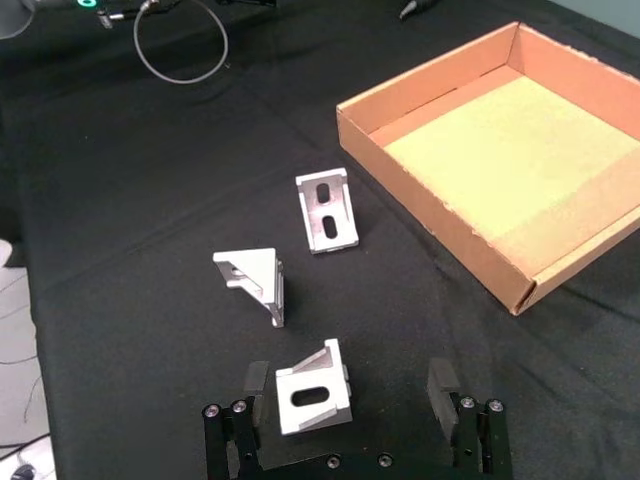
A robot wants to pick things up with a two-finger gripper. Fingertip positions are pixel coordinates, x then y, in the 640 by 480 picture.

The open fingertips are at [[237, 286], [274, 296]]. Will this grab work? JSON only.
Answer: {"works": false, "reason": "too_narrow"}

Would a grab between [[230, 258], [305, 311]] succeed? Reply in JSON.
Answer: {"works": true}

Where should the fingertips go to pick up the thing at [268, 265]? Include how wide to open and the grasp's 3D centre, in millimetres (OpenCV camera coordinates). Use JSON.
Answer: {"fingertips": [[233, 307], [300, 271]], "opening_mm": 50, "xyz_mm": [-34, 32, 262]}

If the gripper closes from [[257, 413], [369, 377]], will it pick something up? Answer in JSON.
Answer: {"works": true}

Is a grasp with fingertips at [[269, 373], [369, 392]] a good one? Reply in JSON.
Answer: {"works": true}

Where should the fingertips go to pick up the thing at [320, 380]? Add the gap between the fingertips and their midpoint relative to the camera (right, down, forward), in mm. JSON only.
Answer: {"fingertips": [[261, 413], [365, 379]], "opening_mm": 61, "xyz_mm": [-3, 87, 221]}

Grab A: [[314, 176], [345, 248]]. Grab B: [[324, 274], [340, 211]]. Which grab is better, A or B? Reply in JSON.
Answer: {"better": "A", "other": "finger_hits_object"}

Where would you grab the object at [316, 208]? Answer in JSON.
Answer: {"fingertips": [[290, 225], [366, 210]]}

